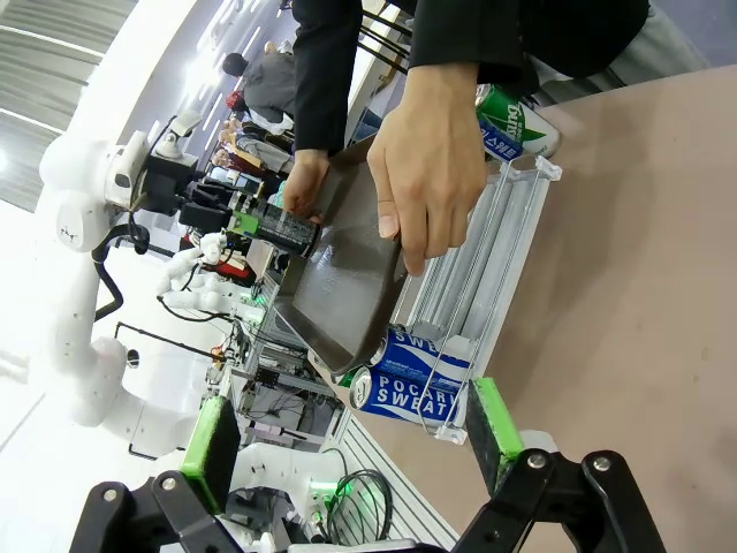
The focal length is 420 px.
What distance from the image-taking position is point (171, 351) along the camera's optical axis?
2613 millimetres

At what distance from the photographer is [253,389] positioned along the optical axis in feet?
10.503

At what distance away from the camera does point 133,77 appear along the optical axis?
3364 mm

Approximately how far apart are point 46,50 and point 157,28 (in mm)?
1246

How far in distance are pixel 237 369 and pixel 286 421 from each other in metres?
0.824

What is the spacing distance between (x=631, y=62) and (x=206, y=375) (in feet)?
9.051

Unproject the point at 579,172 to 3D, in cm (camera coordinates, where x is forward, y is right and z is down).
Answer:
(46.6, 26.3, -14.2)

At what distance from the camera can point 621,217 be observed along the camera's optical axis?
0.391 meters

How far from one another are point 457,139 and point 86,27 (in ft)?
15.549

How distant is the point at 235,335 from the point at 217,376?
31.5 centimetres

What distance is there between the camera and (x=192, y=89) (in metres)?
4.428

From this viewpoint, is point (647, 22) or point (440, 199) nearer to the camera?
point (440, 199)

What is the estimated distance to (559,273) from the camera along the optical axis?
0.451 meters

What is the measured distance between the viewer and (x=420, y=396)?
48.7 cm

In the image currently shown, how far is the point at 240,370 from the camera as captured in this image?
8.904ft

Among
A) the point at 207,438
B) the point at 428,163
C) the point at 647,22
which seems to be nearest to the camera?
the point at 207,438

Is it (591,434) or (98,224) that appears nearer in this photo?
(591,434)

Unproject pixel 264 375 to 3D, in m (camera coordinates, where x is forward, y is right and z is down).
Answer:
(2.725, -0.709, 0.601)

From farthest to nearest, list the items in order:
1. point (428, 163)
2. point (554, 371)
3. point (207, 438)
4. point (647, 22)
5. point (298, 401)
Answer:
point (298, 401)
point (647, 22)
point (554, 371)
point (428, 163)
point (207, 438)

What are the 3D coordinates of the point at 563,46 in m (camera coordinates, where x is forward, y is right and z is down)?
(0.532, 0.304, -0.375)

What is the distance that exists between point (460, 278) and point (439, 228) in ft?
0.952

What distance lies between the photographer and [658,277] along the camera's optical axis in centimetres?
33.0

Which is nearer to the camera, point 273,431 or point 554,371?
point 554,371
